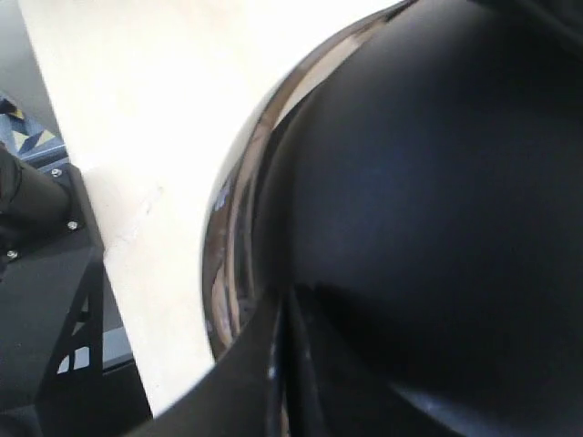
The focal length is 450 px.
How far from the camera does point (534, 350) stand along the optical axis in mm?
89

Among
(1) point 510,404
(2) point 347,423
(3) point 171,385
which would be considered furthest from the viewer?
(3) point 171,385

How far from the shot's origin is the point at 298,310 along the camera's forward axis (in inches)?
3.94

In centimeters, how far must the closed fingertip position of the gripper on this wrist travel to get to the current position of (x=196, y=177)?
40.9

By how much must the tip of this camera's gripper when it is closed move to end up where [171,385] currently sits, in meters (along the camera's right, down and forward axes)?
(-0.113, 0.148, 0.316)

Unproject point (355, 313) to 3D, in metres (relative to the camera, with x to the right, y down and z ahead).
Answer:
(0.016, 0.027, 0.106)

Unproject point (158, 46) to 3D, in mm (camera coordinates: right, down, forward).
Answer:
(-169, -197, 584)

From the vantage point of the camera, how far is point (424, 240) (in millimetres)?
100

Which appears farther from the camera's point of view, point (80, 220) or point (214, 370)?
point (80, 220)

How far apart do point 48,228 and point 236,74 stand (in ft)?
0.897

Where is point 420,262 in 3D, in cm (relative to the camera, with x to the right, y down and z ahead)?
(2.9, 1.4, 10.0)

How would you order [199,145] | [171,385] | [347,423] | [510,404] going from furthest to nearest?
[199,145], [171,385], [510,404], [347,423]

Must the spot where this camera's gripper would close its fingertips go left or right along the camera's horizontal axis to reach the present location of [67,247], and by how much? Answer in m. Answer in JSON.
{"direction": "left", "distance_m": 0.229}

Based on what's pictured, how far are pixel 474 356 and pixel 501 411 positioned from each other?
0.011 m

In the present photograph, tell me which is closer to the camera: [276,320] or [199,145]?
[276,320]

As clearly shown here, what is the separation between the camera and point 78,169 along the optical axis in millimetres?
522

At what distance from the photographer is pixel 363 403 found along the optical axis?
6.7 cm

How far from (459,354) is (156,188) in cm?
45.8

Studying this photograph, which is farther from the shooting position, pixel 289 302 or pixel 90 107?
pixel 90 107

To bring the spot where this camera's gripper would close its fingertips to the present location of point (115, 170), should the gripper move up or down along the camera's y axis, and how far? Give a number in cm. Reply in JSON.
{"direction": "up", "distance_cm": 6.5}

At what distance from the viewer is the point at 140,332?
457 mm

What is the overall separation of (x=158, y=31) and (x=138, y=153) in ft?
0.584

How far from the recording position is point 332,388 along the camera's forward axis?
0.235 ft

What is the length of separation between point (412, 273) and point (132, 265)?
43.1 cm

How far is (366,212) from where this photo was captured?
0.353ft

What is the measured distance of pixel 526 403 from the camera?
90 mm

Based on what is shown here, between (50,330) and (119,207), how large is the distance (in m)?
0.143
